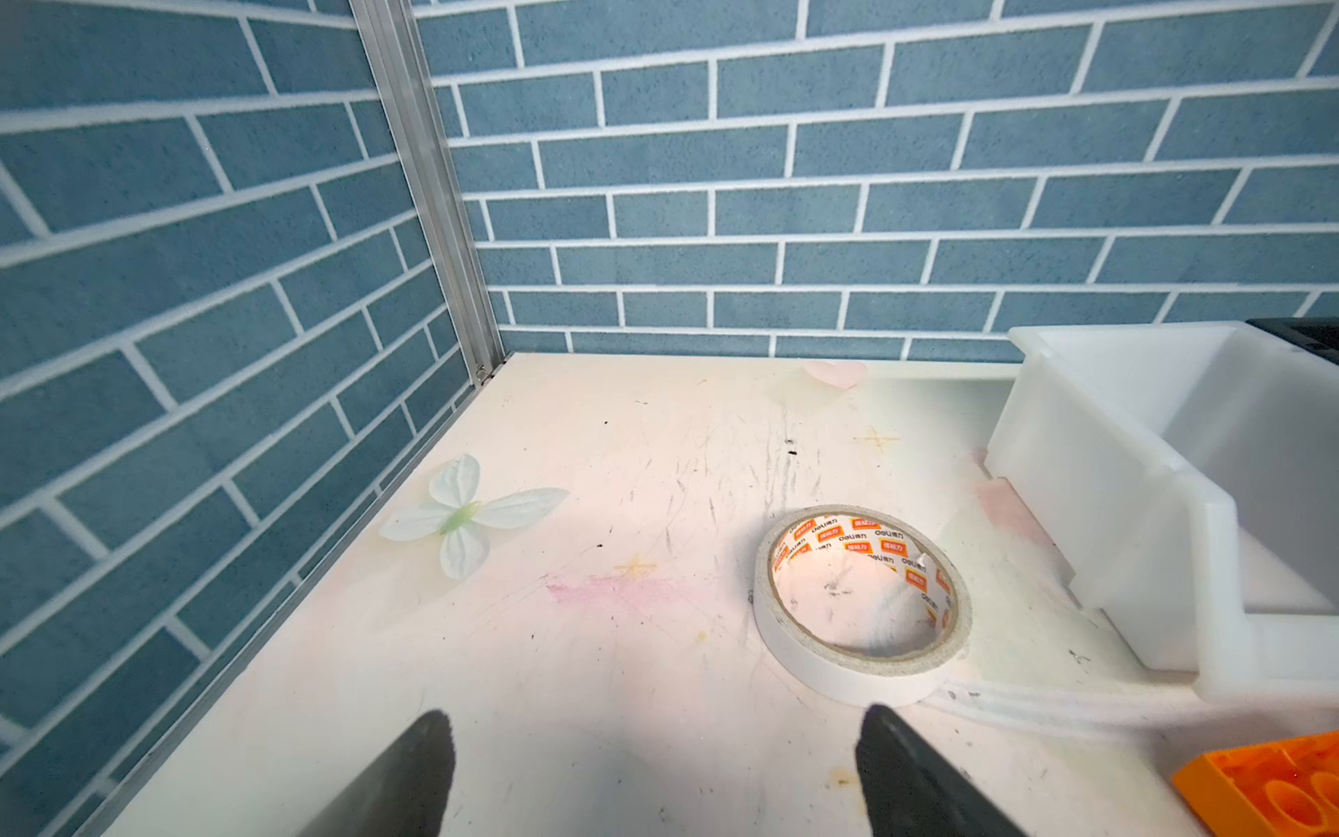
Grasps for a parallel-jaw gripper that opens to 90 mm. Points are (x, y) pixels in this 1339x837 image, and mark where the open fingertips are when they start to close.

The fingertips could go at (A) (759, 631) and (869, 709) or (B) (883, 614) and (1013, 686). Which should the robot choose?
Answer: B

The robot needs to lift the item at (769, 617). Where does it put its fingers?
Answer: [[906, 628], [985, 661]]

